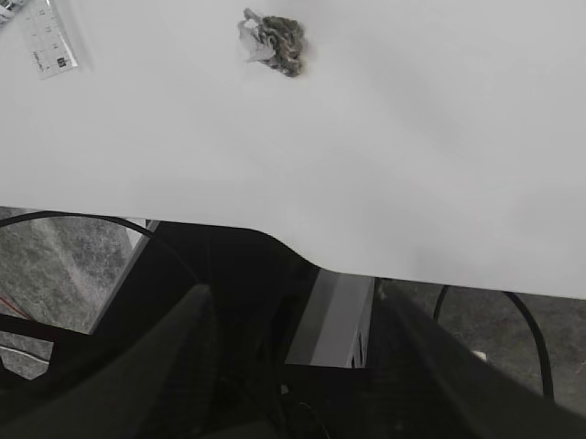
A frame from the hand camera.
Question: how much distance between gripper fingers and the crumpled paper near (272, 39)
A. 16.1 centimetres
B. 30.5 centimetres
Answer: A

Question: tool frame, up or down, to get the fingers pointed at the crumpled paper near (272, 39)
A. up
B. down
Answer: A

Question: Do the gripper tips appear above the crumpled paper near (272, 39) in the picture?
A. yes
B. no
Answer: B

